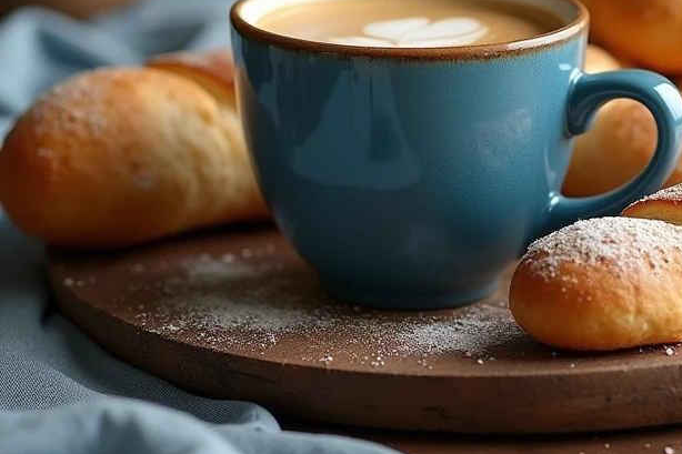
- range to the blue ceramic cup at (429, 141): 59.8 centimetres
